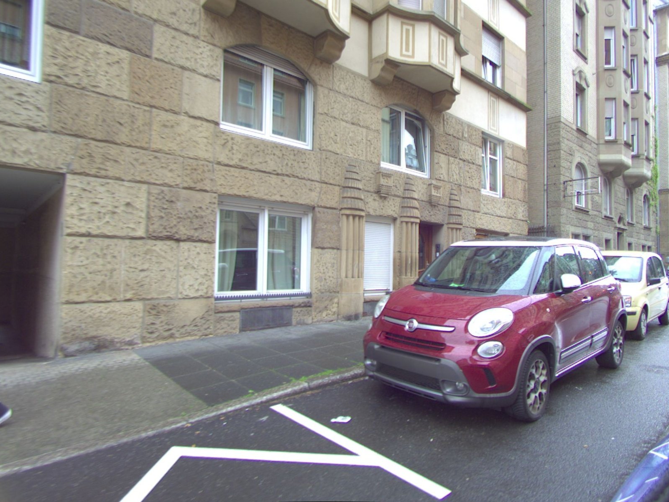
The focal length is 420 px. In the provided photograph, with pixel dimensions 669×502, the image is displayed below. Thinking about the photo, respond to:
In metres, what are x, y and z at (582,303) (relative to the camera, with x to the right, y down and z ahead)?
(2.64, 0.54, 4.46)

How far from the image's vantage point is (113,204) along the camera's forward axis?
5.62m

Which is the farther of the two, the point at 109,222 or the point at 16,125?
the point at 109,222

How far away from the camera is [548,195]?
54.1ft

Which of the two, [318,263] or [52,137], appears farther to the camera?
[318,263]

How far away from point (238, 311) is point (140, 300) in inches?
62.6

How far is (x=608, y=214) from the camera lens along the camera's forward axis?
19.5 metres

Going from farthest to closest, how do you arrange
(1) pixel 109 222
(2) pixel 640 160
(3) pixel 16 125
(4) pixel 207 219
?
(2) pixel 640 160 > (4) pixel 207 219 > (1) pixel 109 222 > (3) pixel 16 125

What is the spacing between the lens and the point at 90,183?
5.45m

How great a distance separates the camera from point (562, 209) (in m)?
16.1

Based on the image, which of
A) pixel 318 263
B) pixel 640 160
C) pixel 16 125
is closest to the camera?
pixel 16 125

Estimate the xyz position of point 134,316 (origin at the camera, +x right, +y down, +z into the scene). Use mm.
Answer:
(-2810, 878, 5797)

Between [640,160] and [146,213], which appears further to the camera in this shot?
[640,160]

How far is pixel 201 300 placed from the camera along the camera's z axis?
6457 millimetres

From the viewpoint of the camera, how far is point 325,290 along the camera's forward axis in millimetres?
8070

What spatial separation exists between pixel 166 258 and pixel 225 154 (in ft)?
6.10

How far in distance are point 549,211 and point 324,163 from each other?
12.0 m

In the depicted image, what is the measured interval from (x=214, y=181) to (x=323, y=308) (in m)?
3.08

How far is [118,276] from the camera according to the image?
5.69 metres

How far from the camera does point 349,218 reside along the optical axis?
841 cm

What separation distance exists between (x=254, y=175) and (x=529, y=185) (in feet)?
45.1

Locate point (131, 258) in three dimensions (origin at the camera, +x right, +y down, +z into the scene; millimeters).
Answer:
(-2847, 98, 5784)

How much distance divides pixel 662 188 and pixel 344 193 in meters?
31.1
